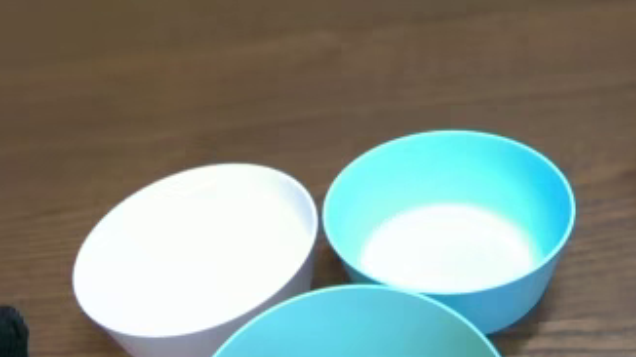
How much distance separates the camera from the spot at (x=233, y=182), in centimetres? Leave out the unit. 37.1
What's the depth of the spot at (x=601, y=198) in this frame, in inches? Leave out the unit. 14.1
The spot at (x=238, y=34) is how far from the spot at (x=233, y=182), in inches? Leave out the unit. 11.2
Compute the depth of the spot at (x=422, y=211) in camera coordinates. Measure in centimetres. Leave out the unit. 37.1
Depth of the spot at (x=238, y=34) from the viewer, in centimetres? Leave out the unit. 61.4
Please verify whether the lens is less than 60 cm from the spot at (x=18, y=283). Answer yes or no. Yes
